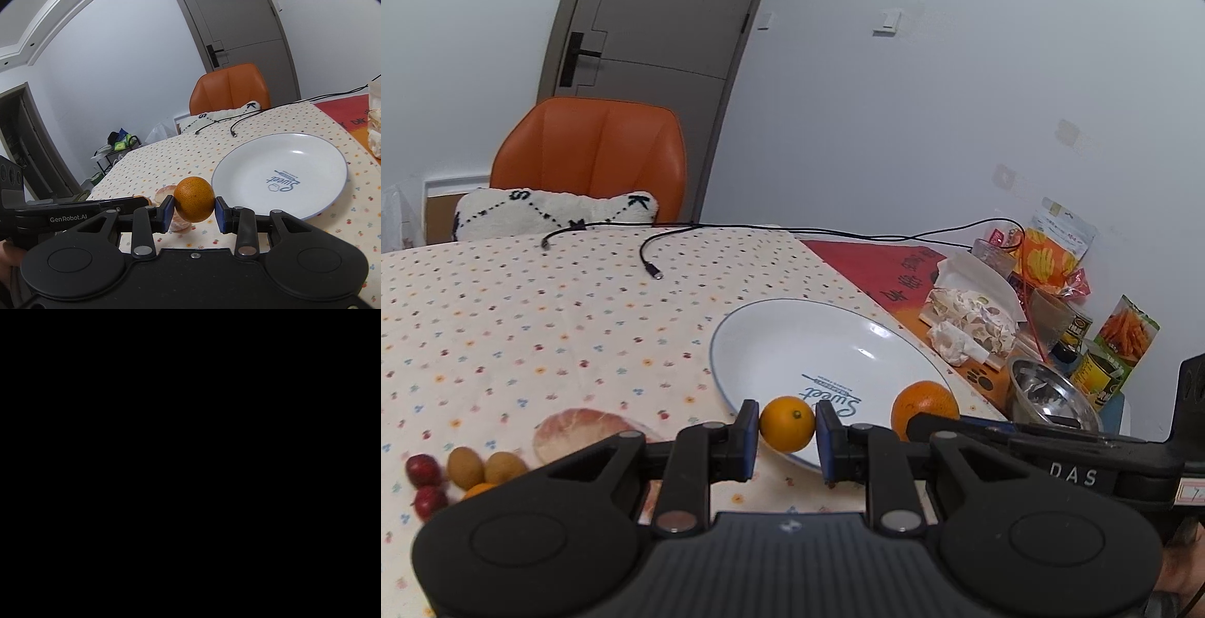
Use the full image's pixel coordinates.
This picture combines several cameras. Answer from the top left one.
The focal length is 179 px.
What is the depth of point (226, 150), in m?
0.406
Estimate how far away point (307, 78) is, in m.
1.201
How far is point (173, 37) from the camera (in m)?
1.416
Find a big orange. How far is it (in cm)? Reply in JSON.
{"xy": [194, 199], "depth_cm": 13.1}
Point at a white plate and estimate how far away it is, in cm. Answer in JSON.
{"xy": [309, 212], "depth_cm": 15.9}
